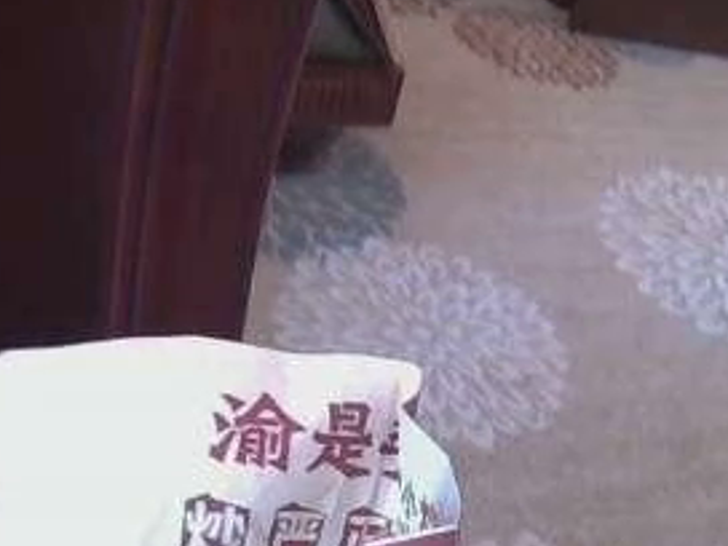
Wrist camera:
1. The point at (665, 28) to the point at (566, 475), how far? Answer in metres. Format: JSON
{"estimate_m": 1.21}
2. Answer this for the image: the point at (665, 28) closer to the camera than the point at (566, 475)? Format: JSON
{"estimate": false}
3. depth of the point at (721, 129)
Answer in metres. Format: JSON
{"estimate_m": 1.77}
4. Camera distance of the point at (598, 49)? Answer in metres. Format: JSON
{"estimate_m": 1.93}
